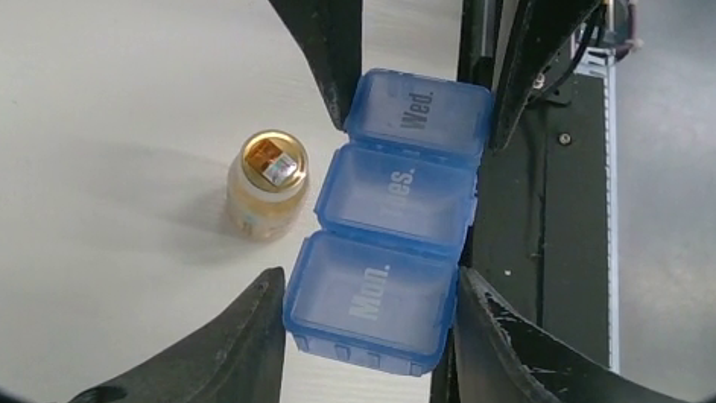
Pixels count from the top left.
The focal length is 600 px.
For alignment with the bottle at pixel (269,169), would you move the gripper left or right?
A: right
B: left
B
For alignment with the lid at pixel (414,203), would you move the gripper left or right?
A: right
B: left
A
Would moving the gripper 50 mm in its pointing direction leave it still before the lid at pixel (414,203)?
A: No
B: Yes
A
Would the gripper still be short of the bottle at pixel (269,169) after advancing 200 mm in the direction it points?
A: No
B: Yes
A
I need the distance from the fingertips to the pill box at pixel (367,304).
6 mm
